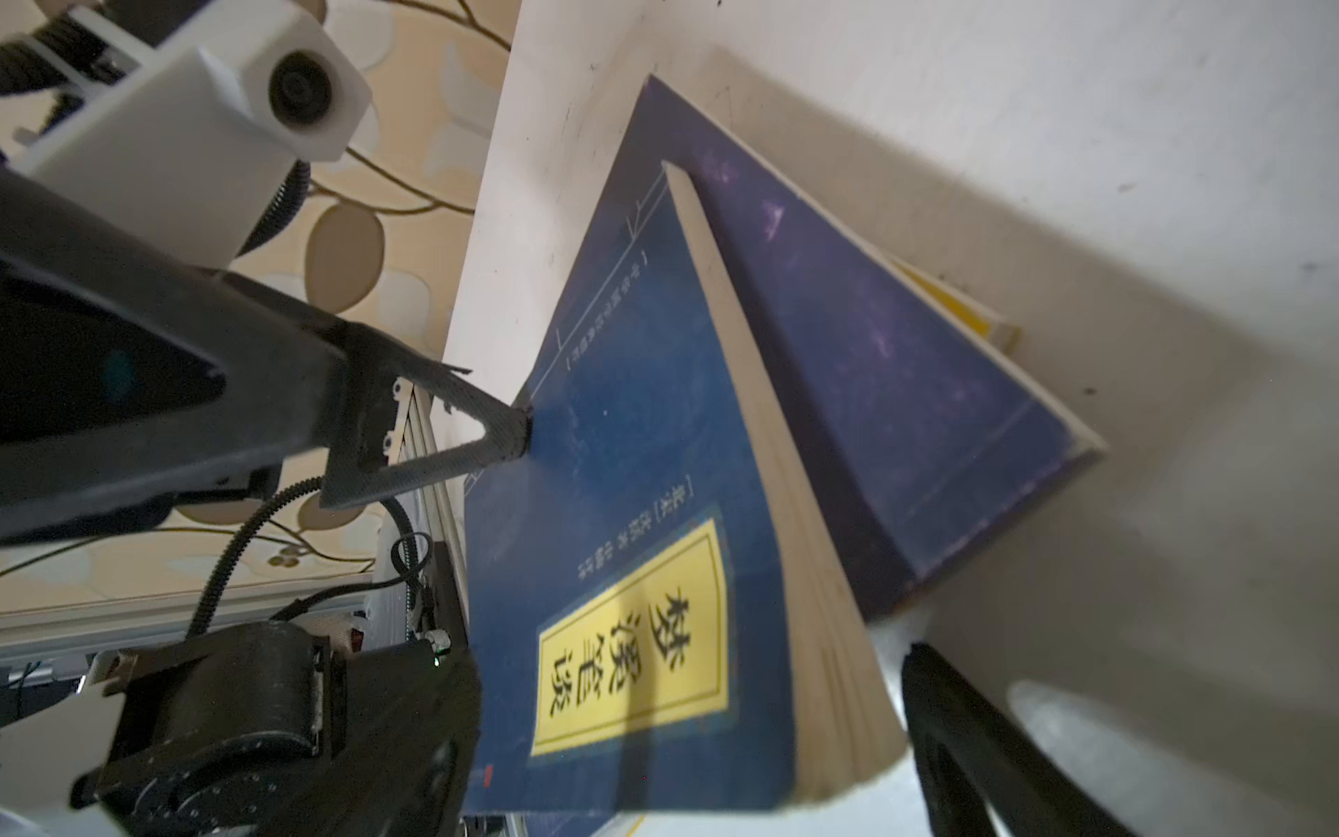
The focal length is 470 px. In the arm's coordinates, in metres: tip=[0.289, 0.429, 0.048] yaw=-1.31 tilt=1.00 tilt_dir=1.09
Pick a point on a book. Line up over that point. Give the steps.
Book: pixel (681, 675)
Going straight down, the gripper lands at: (683, 677)
Error right in the picture ~ 0.009 m
Error up in the picture ~ 0.005 m
Picture right, in the arm's axes = (cos(yaw), sin(yaw)) = (cos(-1.31), sin(-1.31)) = (0.258, -0.966)
Picture up, in the arm's axes = (-sin(yaw), cos(yaw)) = (0.966, 0.258)
Move = error right * picture right + error up * picture up = 0.009 * (0.258, -0.966) + 0.005 * (0.966, 0.258) = (0.007, -0.007) m
Target = tip + move = (0.289, 0.429) + (0.007, -0.007) = (0.296, 0.422) m
Distance to move = sqrt(0.007**2 + (-0.007)**2) = 0.010 m
Lined up before the move (within 0.02 m)? 0.010 < 0.02, so yes
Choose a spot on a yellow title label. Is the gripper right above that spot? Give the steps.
Yellow title label: pixel (634, 658)
Going straight down, the gripper lands at: (683, 677)
Error right in the picture ~ -0.007 m
Error up in the picture ~ 0.003 m
Picture right, in the arm's axes = (cos(yaw), sin(yaw)) = (cos(-1.31), sin(-1.31)) = (0.258, -0.966)
Picture up, in the arm's axes = (-sin(yaw), cos(yaw)) = (0.966, 0.258)
Move = error right * picture right + error up * picture up = -0.007 * (0.258, -0.966) + 0.003 * (0.966, 0.258) = (0.001, 0.008) m
Target = tip + move = (0.289, 0.429) + (0.001, 0.008) = (0.290, 0.437) m
Distance to move = sqrt(0.001**2 + 0.008**2) = 0.008 m
Lined up (within 0.02 m)? 0.008 < 0.02, so yes
